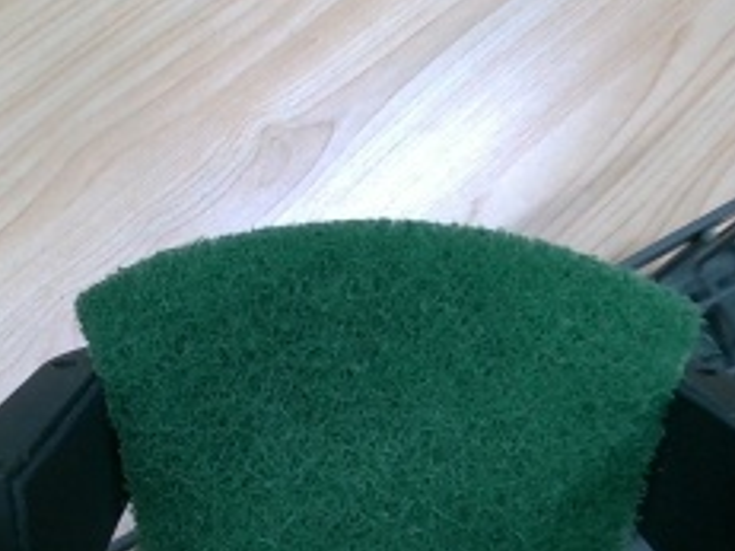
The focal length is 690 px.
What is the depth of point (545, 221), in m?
0.258
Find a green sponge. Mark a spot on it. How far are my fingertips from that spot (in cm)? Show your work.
Where the fingertips would meet: at (364, 393), depth ≈ 11.4 cm
Green sponge: at (392, 383), depth ≈ 7.9 cm
Forward = object depth − fingertip depth = 7.9 − 11.4 = -3.5 cm
Right of the fingertips ≈ 0.0 cm
Down from the fingertips ≈ -0.3 cm
Distance = √(forward² + right² + down²) = √((-3.5)² + 0.0² + (-0.3)²) = 3.5 cm
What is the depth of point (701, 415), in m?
0.080
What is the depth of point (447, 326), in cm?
7.8
